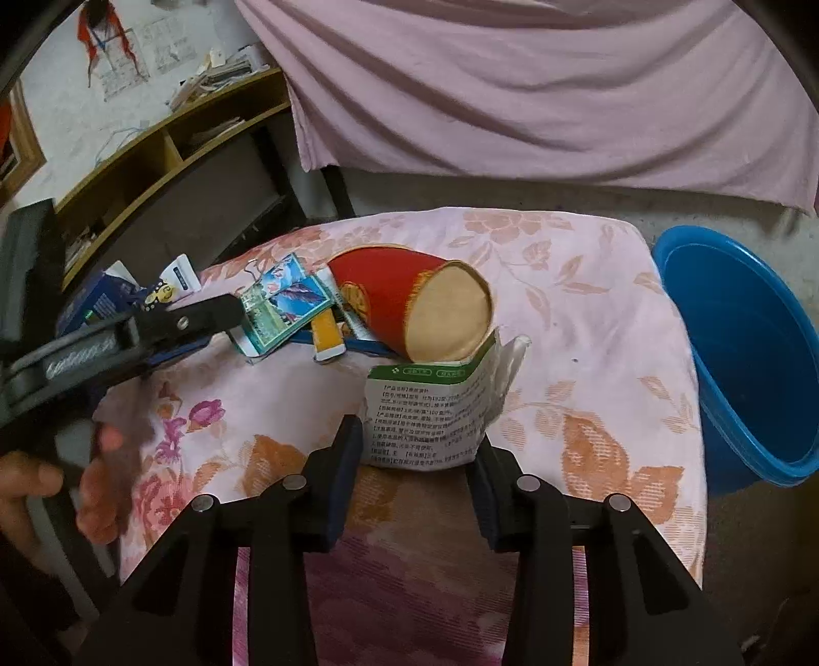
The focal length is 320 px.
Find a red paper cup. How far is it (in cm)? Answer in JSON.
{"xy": [428, 306], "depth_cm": 12.9}
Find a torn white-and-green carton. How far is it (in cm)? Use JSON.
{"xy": [425, 417], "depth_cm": 10.8}
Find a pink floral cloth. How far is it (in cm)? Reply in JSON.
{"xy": [601, 415], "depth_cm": 11.0}
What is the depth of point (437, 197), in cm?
104.2
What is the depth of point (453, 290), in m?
0.133
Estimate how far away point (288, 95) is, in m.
0.719
